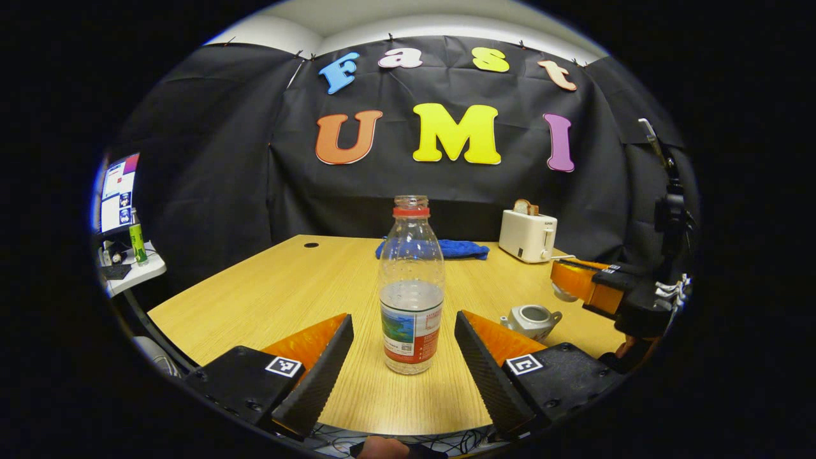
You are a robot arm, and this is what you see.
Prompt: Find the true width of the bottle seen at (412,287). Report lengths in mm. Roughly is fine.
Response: 53 millimeters.

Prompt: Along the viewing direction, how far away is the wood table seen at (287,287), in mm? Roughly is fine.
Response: 348 millimeters.

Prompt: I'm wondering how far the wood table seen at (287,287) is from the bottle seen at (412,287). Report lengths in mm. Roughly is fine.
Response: 324 millimeters.

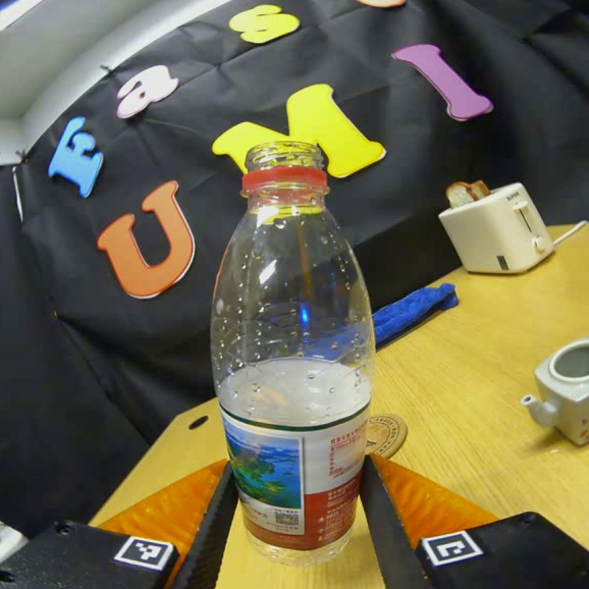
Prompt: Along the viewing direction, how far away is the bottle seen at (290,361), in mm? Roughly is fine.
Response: 105 millimeters.

